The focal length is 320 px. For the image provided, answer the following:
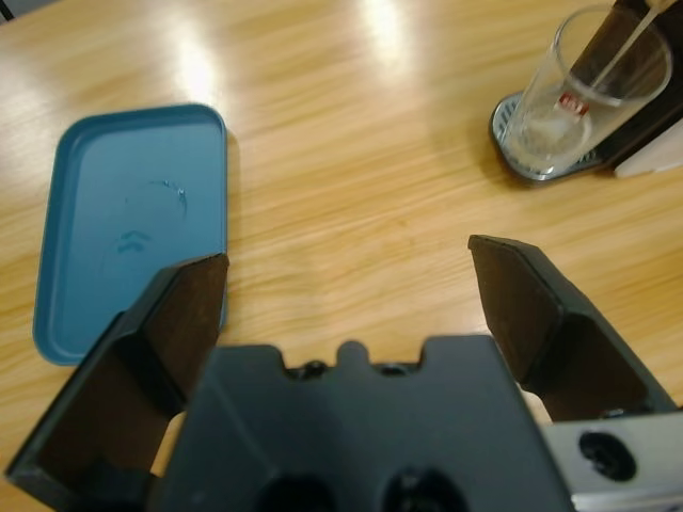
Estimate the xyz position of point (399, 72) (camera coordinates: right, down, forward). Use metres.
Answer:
(0.051, -0.204, 0.315)

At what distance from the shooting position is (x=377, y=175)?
11.60 inches

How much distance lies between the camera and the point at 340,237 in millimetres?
284

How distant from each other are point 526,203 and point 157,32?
1.384 ft

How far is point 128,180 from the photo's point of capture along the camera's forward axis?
30.3 centimetres

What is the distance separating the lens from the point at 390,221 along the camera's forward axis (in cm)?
28.5

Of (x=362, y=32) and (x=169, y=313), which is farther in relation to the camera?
(x=362, y=32)

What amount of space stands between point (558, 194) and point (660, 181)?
0.313ft

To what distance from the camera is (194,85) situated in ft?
1.059

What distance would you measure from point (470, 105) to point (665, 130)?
0.152m

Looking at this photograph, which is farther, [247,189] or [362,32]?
[362,32]

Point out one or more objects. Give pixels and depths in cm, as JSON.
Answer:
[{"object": "small dark drip tray", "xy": [505, 120], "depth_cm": 27.0}]

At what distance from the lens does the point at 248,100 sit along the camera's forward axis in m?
0.317

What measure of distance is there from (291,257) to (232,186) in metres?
0.092

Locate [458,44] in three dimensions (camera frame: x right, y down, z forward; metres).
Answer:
(0.111, -0.235, 0.318)

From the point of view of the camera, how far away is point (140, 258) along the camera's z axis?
288mm

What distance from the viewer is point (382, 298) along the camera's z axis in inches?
10.70

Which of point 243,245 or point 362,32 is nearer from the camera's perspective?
point 243,245
